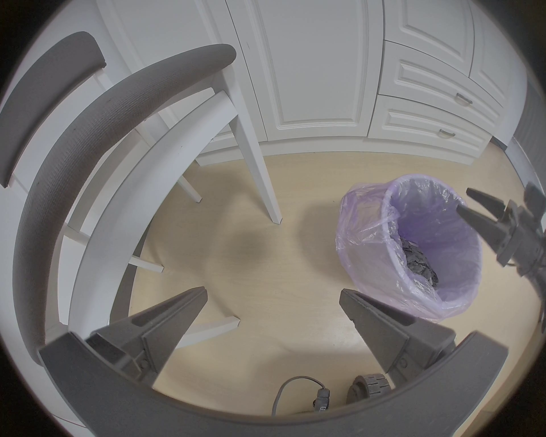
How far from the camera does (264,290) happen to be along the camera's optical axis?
38.8 cm

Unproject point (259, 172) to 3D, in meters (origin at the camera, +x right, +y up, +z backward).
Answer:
(-0.027, 0.091, -0.277)

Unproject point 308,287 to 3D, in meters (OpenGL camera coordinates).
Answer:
(0.095, -0.185, -0.369)

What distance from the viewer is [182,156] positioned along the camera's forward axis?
12.4cm

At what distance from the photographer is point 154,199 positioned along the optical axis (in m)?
0.107

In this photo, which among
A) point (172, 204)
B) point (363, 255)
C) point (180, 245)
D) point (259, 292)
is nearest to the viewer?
point (363, 255)

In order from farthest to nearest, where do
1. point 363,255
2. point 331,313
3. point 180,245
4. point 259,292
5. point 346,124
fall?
point 180,245 > point 346,124 > point 259,292 > point 331,313 > point 363,255

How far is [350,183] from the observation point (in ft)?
1.629

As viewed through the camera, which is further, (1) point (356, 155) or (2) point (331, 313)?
(1) point (356, 155)

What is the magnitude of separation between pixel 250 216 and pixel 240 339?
387 millimetres

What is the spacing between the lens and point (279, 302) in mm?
365

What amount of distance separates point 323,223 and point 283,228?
0.422 ft

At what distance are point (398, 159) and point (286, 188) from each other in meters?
0.532

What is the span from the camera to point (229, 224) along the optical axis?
1.691 ft

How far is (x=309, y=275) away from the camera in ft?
1.261

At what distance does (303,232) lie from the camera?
1.466 ft

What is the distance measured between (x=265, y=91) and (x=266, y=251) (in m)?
0.511

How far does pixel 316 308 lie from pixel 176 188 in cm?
82.2

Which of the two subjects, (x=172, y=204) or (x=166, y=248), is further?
(x=172, y=204)

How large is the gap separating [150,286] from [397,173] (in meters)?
1.108

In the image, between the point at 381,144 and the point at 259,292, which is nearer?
the point at 259,292

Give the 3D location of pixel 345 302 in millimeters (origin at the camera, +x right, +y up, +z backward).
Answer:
(48, -55, -82)

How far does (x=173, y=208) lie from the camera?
2.036ft
